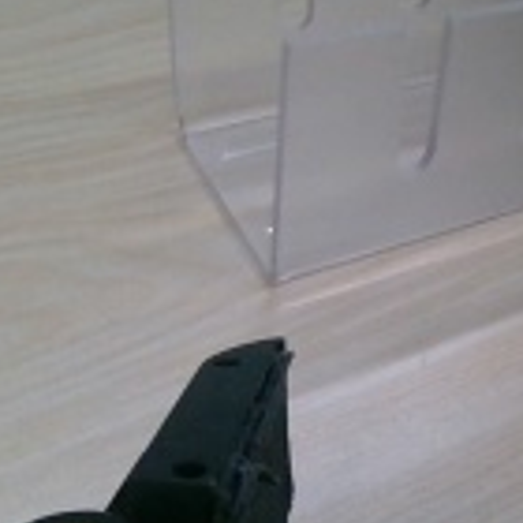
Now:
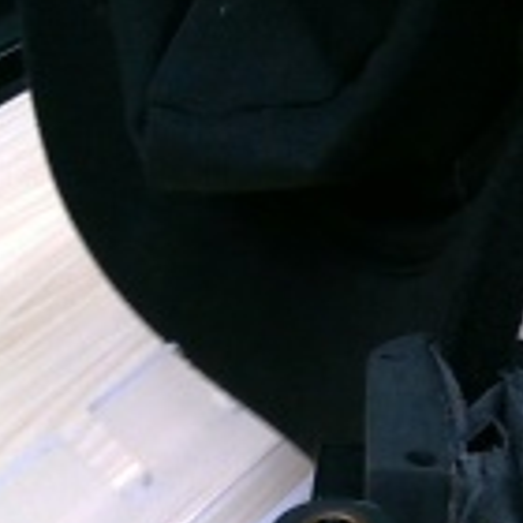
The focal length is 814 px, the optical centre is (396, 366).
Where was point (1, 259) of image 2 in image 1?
out of view
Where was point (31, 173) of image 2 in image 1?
out of view
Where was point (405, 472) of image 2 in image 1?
on the gripper
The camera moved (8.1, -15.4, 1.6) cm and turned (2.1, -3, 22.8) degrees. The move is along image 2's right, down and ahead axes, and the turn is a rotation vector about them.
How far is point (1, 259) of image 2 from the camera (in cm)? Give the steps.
In image 1: out of view, so can't triangulate
Estimated depth ≈ 37.5 cm
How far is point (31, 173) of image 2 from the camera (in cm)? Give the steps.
In image 1: out of view, so can't triangulate
Estimated depth ≈ 41.8 cm
